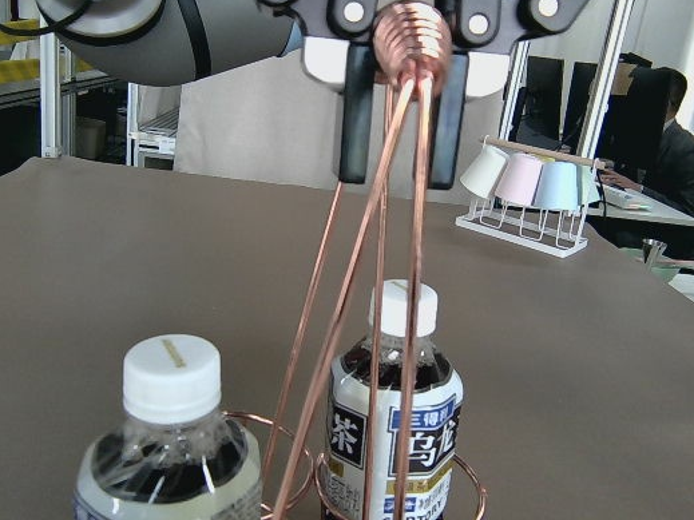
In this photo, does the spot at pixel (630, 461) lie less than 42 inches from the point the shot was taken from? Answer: yes
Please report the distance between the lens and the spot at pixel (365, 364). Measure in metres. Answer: 0.293 metres
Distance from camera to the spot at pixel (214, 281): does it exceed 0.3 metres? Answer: yes
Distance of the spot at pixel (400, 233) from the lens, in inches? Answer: 45.0 inches
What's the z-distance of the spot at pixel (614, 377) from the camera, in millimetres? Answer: 708 millimetres
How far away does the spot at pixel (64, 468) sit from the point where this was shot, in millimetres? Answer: 454 millimetres
